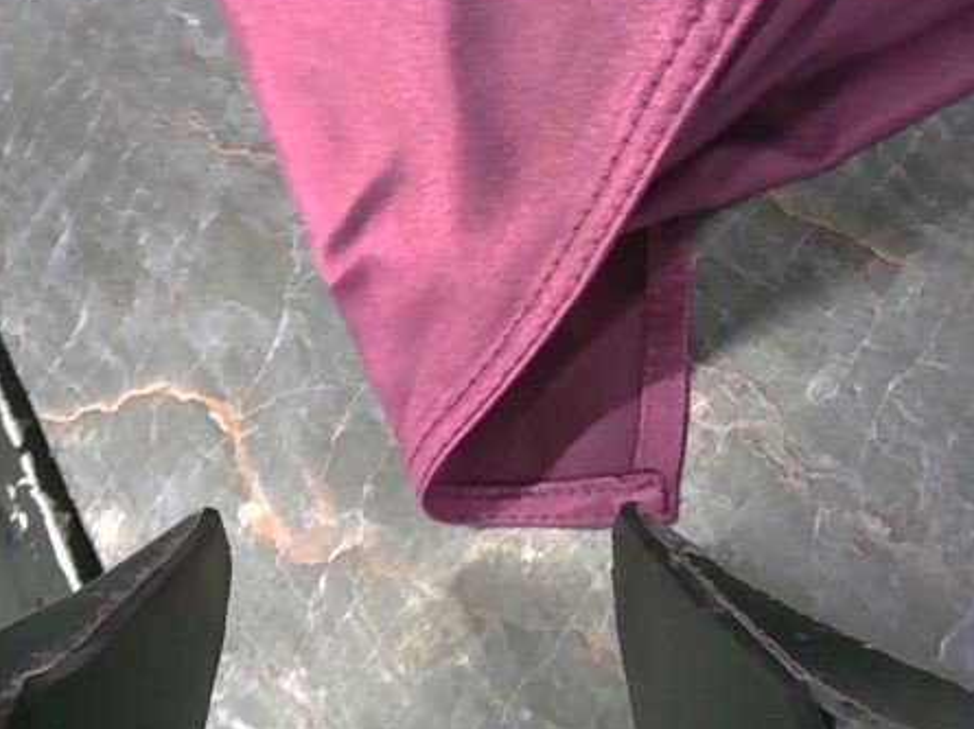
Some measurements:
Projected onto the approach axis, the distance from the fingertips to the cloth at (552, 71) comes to 1.5 inches.
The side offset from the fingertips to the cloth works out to 0.7 inches to the right.
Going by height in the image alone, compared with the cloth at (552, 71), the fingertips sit lower.
